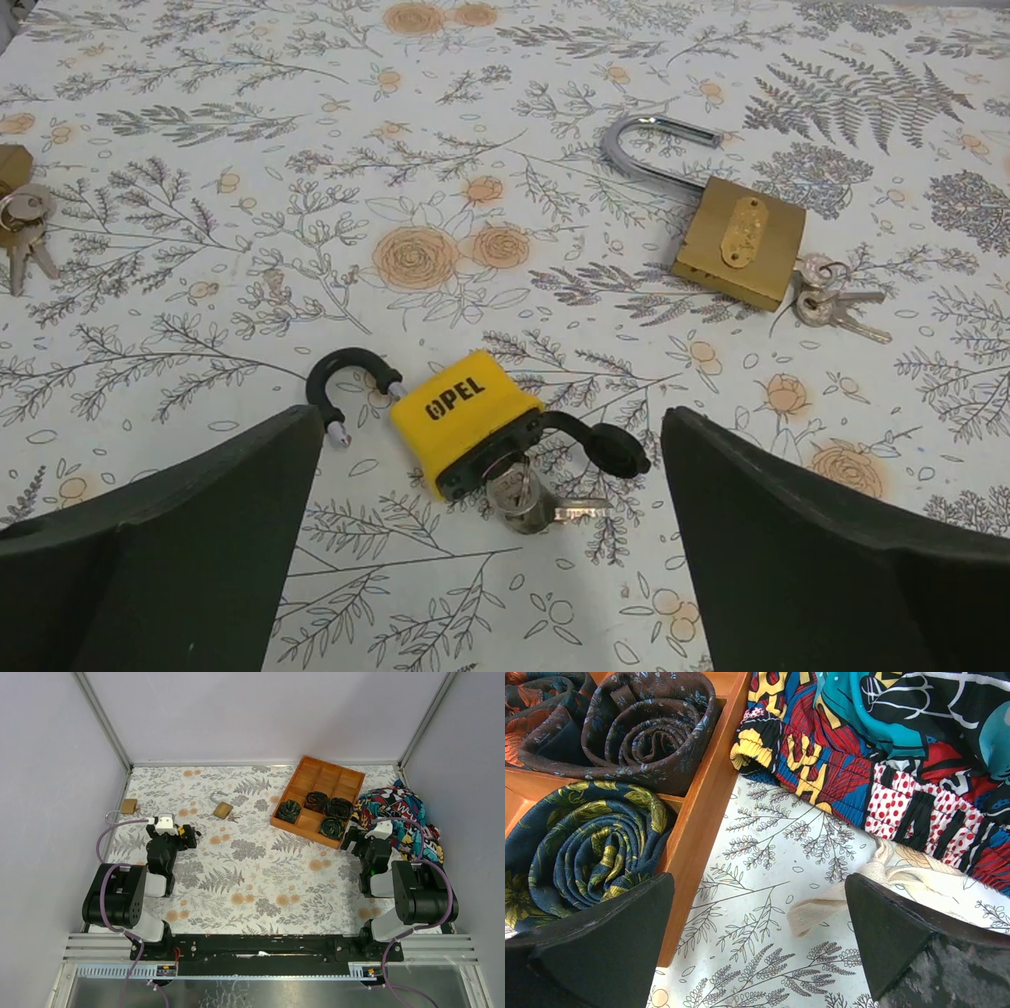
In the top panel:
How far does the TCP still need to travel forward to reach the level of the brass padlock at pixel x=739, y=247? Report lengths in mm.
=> Around 127 mm.
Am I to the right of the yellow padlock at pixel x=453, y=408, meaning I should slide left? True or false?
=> True.
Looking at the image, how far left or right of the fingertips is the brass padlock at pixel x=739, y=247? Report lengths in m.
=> Right: 0.11 m.
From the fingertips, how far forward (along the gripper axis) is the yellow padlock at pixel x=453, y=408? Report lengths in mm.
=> Around 37 mm.
